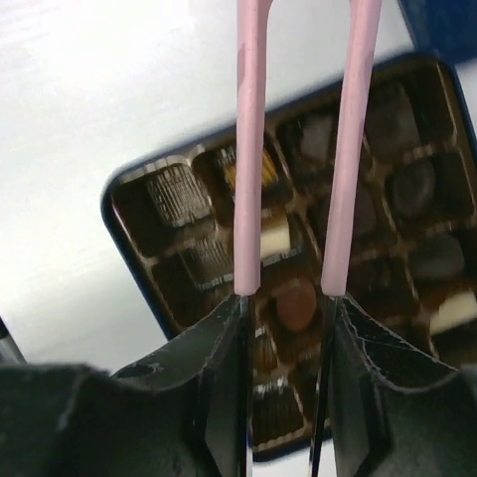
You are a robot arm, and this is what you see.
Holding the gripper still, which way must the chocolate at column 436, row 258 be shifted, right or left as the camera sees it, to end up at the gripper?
left

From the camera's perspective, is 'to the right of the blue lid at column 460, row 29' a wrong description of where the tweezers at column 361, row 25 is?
yes

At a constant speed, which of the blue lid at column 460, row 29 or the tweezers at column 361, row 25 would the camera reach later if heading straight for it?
the blue lid

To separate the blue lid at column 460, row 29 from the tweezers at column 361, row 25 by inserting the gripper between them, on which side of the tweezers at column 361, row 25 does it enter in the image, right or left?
right

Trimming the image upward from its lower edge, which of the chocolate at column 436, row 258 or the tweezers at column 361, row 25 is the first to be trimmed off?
the chocolate

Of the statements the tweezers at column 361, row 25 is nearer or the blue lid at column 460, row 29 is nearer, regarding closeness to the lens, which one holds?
the tweezers is nearer

